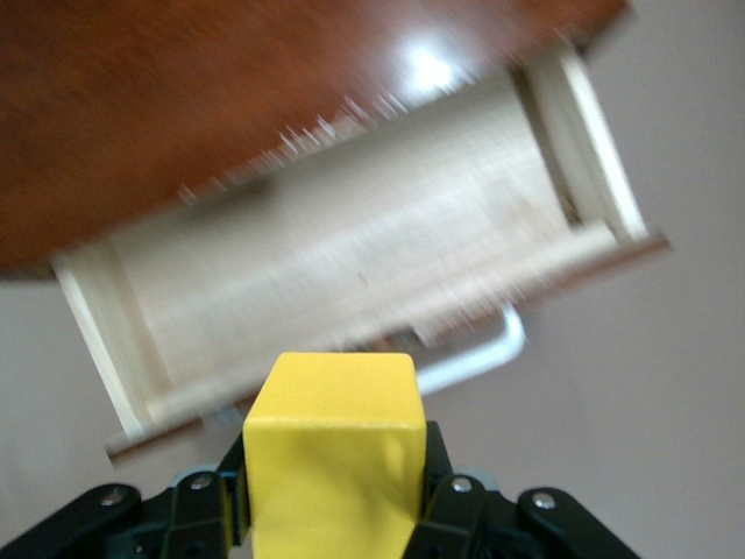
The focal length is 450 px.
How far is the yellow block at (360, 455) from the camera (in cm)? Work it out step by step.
Physical size ≈ 4.8 cm
Edge pixels: (246, 455), (424, 455)
Apparent size = 424 − 246 = 178 px
Depth = focal length × physical size / apparent size = 450 × 4.8 / 178 = 12.1 cm
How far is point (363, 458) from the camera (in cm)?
12.1
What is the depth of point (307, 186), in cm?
30.6
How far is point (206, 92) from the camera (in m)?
0.219
